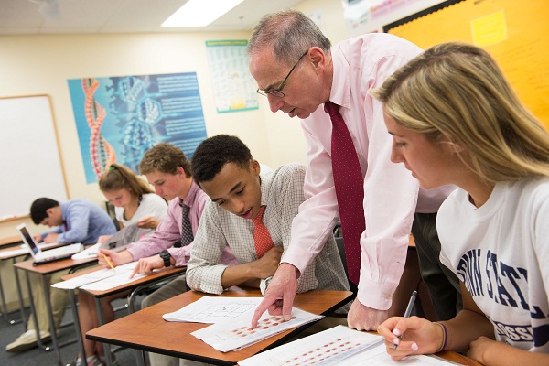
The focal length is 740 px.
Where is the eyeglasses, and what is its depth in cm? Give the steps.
Position in the image: (281, 86)
Endpoints: (265, 96), (307, 49)
Apparent size = √((307 − 265)² + (96 − 49)²) = 63 px
Real size ≈ 13.8 cm
Distance from the camera = focal length × real size ÷ apparent size = 740 × 13.8 ÷ 63 = 162.1 cm
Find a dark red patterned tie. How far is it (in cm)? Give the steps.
Position in the image: (348, 189)
Endpoints: (337, 105), (357, 283)
Apparent size = √((357 − 337)² + (283 − 105)²) = 179 px
Real size ≈ 40.6 cm
Distance from the camera = focal length × real size ÷ apparent size = 740 × 40.6 ÷ 179 = 167.8 cm
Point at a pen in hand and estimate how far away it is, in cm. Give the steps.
Position in the image: (407, 313)
Endpoints: (394, 349), (415, 291)
Apparent size = √((415 − 394)² + (349 − 291)²) = 62 px
Real size ≈ 10.8 cm
Distance from the camera = focal length × real size ÷ apparent size = 740 × 10.8 ÷ 62 = 128.9 cm
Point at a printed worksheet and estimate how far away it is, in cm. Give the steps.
Position in the image: (246, 335)
Endpoints: (196, 337), (321, 316)
Apparent size = √((321 − 196)² + (337 − 316)²) = 127 px
Real size ≈ 26.2 cm
Distance from the camera = focal length × real size ÷ apparent size = 740 × 26.2 ÷ 127 = 152.7 cm
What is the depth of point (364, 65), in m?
1.624
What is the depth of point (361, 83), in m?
1.634
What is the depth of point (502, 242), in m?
1.219
